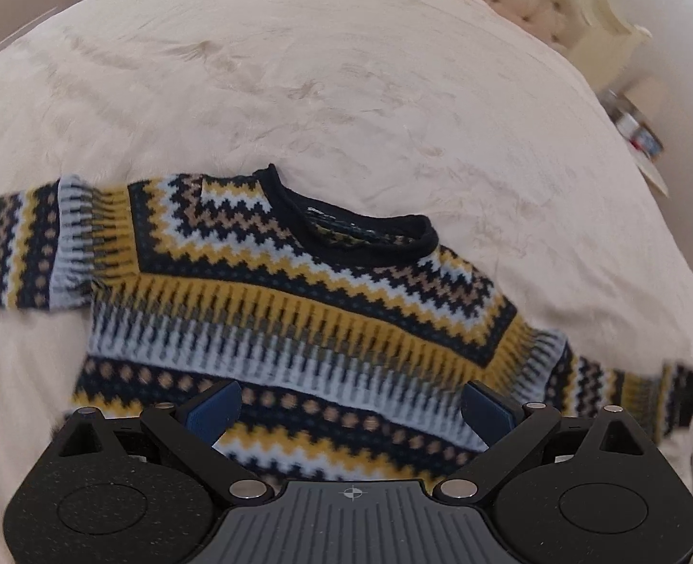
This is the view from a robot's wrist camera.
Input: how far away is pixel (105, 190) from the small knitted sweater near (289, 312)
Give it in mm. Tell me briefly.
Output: Close to 223mm.
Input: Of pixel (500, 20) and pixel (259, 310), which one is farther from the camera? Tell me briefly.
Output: The farther one is pixel (500, 20).
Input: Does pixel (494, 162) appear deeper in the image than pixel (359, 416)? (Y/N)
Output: Y
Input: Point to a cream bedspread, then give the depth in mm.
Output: (356, 101), 467mm
